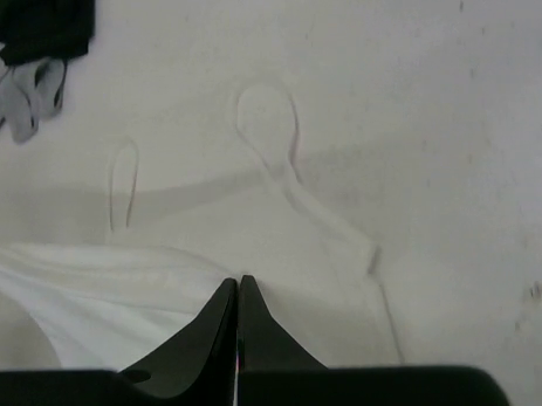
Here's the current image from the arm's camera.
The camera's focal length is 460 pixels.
Is pixel (158,221) nearer the camera than pixel (329,54) is?

no

How far off is pixel (27,140) from whoever took this picture?

0.570 m, roughly.

Taking depth into account, what's the distance between pixel (158,221) and pixel (541,250)?

Roughly 0.288 m.

Depth order question: does pixel (541,250) come after pixel (254,67) going away from the camera?

no

From the camera's point of view, is pixel (136,219) or pixel (212,192) farther away?

pixel (136,219)

Estimate the real-world distance between pixel (27,140) and pixel (136,219).

0.254 m

